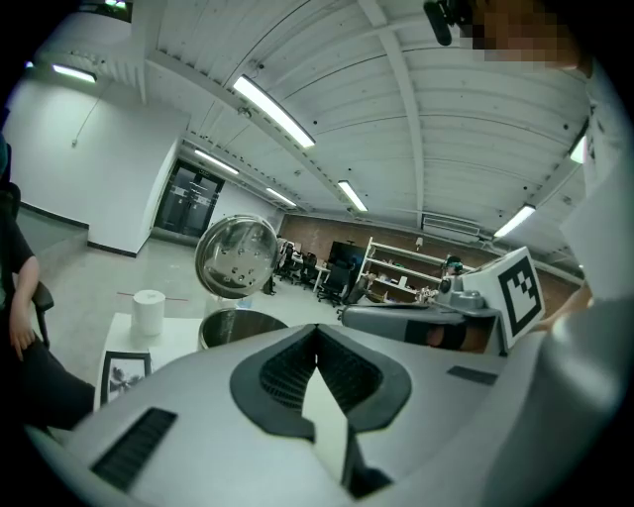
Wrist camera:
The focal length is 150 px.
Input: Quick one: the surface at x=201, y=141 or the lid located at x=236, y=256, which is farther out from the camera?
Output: the surface at x=201, y=141
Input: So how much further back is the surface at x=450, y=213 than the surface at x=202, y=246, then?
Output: 2.48m
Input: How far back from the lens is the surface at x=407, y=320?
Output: 0.10m
